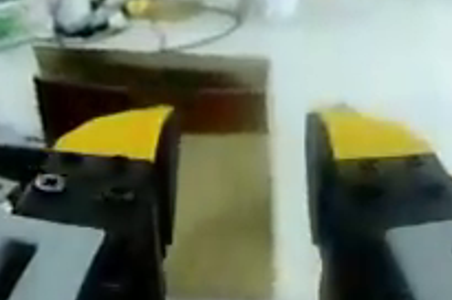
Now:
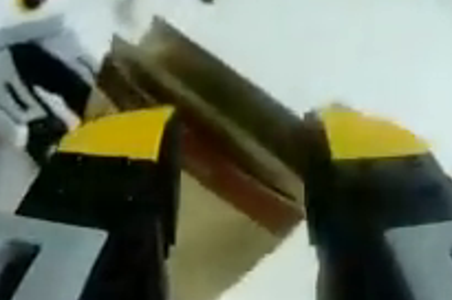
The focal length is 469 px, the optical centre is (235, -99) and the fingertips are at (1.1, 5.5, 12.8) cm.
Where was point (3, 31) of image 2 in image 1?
out of view
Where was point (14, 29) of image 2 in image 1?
out of view
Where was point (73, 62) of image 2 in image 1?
[21, 142]
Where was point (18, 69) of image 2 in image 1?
out of view
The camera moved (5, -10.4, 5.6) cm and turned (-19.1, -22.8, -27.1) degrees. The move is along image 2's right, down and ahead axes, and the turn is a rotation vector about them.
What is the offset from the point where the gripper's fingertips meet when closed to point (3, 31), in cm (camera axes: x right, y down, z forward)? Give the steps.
Same point in image 1: out of view, so can't triangulate
Depth by eye: about 26.6 cm
Right of the camera: about -14.9 cm
Down from the camera: about 8.4 cm
From the fingertips = (right, down, depth) - fingertips = (-14.9, 8.4, 26.6) - (1.1, 5.5, 12.8) = (-16.0, 2.9, 13.8) cm
Would closing now pinch that exact spot? no
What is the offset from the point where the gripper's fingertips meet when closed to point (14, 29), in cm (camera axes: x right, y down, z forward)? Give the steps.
Same point in image 1: out of view, so can't triangulate
Depth by eye: about 27.2 cm
Right of the camera: about -14.4 cm
Down from the camera: about 8.3 cm
From the fingertips = (right, down, depth) - fingertips = (-14.4, 8.3, 27.2) - (1.1, 5.5, 12.8) = (-15.5, 2.8, 14.4) cm
Would closing now pinch that exact spot? no
